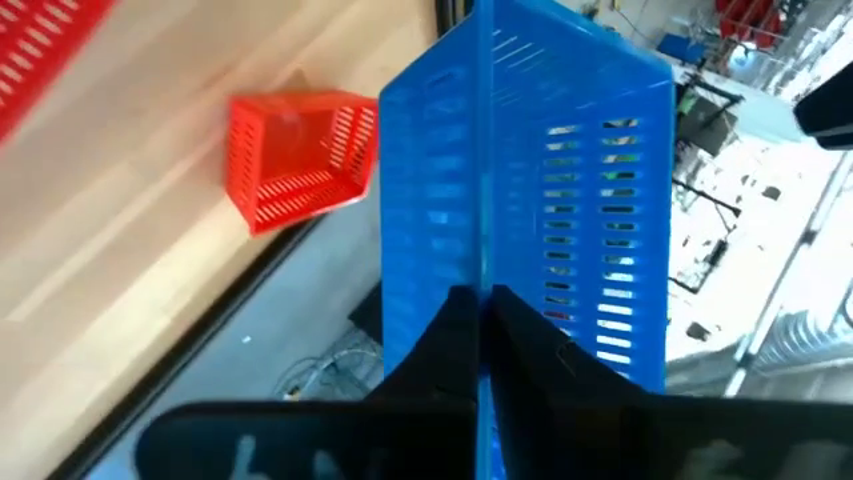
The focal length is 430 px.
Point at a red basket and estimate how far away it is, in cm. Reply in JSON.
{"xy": [303, 135], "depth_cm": 42.2}
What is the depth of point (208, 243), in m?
0.401
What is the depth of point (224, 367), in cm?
195.4
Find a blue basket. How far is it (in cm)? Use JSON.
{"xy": [528, 111], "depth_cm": 18.7}
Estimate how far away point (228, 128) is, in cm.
35.2
